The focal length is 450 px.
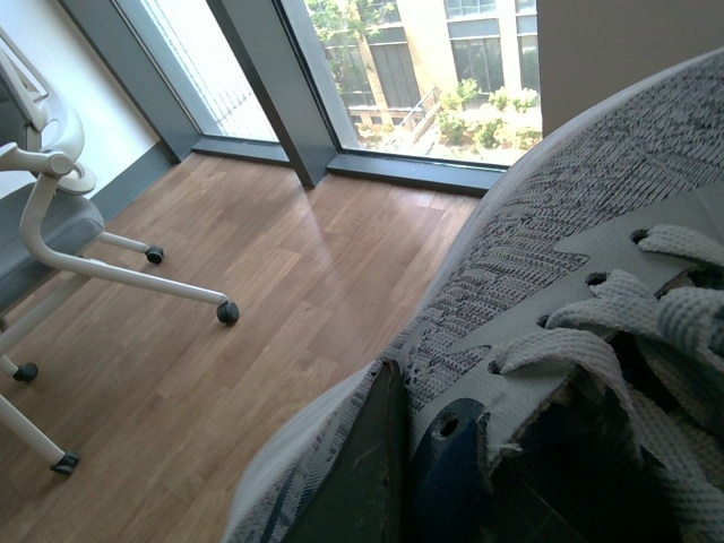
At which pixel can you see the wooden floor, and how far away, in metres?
[261,307], 1.200 metres

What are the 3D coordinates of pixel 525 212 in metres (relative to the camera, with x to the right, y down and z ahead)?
(0.041, -0.016, 0.112)

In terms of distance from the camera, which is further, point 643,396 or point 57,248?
point 57,248

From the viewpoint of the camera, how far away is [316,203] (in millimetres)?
1451

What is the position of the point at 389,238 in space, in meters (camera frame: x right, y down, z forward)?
(0.078, -0.107, 1.215)

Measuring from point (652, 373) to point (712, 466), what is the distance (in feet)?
0.06

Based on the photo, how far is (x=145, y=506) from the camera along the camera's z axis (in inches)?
35.63

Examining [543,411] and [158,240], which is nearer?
[543,411]

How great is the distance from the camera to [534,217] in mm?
108

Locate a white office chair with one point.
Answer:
(51, 216)

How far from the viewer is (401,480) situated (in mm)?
68

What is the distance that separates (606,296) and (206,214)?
1.69 m

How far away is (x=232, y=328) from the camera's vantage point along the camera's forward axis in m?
1.19

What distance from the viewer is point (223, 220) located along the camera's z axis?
5.178ft

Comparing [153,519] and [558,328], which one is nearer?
[558,328]

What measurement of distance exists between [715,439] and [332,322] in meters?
1.01

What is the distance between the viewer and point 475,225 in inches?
4.94

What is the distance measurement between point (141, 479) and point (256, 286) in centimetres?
54.1

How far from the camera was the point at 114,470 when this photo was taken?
0.99 m

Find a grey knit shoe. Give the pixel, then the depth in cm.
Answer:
[543,226], 10.4 cm
